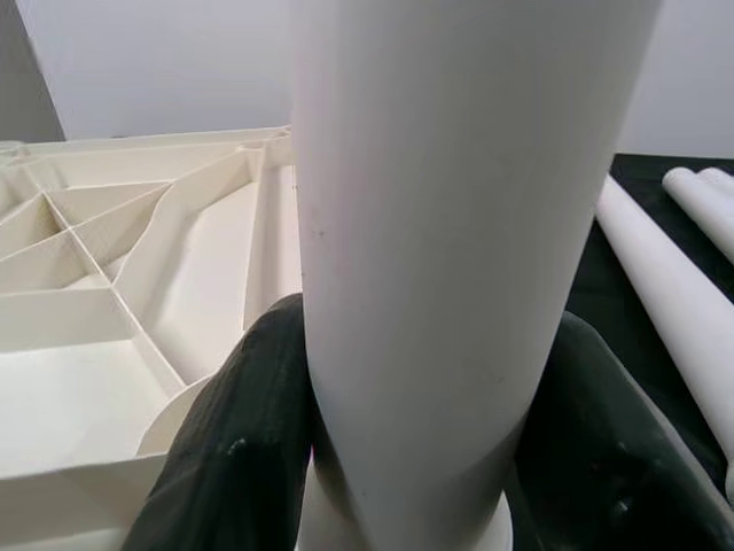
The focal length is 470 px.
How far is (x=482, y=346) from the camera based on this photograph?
0.054 metres

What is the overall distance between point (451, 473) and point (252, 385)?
0.029 meters

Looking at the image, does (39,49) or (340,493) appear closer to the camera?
(340,493)

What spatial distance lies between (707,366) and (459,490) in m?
0.186

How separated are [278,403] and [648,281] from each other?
271 mm

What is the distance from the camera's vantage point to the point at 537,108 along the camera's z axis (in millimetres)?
47

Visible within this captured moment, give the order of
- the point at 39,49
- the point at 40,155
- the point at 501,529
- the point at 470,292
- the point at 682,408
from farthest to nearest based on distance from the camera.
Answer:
1. the point at 39,49
2. the point at 40,155
3. the point at 682,408
4. the point at 501,529
5. the point at 470,292

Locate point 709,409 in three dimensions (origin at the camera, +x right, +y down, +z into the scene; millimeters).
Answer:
(139, 56, 187)

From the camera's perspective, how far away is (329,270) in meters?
0.055

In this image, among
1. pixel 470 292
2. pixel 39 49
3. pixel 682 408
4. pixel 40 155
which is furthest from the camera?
pixel 39 49

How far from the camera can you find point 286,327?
0.232ft

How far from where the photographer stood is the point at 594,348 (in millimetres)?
66

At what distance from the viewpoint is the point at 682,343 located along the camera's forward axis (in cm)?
21.6

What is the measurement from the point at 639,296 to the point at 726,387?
0.100m

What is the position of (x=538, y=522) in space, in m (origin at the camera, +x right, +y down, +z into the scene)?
(0.025, 0.036, 0.067)

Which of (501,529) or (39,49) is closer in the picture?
(501,529)

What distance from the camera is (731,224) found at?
334 millimetres

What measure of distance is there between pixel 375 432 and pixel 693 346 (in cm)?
21.0

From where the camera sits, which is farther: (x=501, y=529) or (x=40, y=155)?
(x=40, y=155)

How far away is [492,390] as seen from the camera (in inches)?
2.25

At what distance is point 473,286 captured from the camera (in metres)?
0.051

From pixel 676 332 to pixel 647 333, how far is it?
0.026 meters

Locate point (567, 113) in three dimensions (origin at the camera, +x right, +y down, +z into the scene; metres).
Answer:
(0.021, -0.017, 0.048)
